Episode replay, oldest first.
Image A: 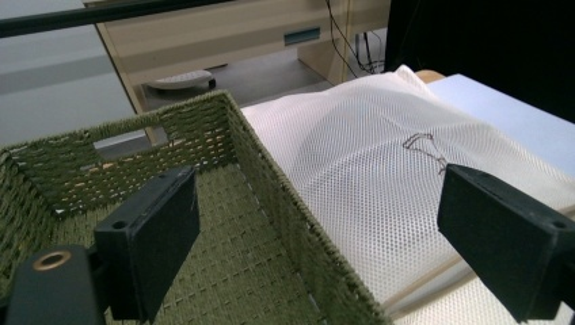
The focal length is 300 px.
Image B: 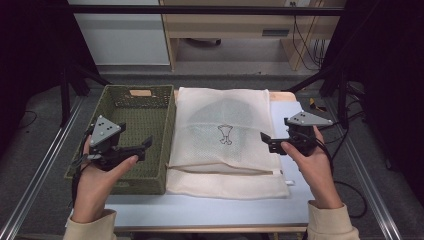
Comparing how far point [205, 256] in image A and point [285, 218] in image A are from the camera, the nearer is point [285, 218] in image A.
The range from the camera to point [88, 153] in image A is 13.9 inches.
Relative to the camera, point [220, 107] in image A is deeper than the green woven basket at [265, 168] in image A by 3.9 inches.
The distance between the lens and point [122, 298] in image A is 2.7 inches.
